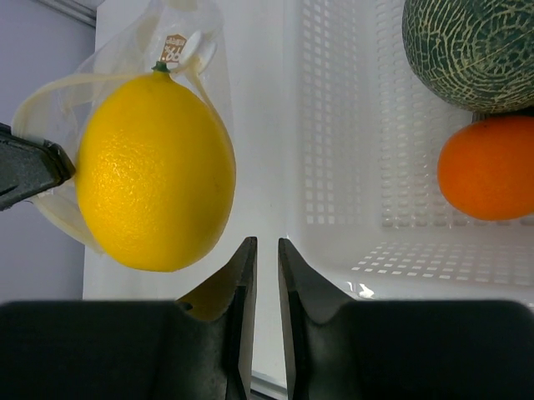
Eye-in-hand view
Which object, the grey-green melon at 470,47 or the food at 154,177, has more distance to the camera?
I think the grey-green melon.

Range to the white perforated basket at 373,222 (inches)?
Roughly 13.0 inches from the viewpoint.

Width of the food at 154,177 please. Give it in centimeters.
Something like 6.7 centimeters.

